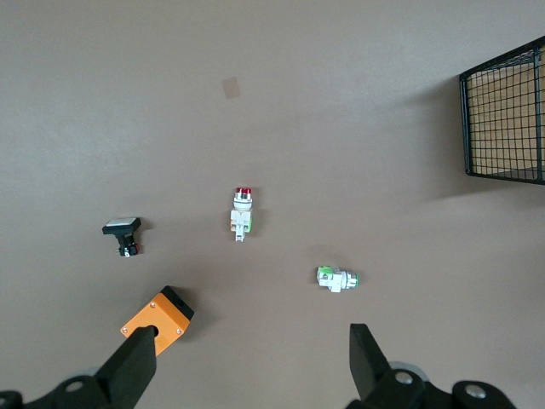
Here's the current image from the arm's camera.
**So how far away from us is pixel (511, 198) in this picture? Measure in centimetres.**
Roughly 52.8 cm

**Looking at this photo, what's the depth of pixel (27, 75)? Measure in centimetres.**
Roughly 51.0 cm

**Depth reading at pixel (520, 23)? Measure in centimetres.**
Roughly 48.4 cm

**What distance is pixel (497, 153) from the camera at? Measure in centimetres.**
Roughly 50.2 cm

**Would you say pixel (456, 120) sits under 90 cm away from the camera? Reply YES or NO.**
YES

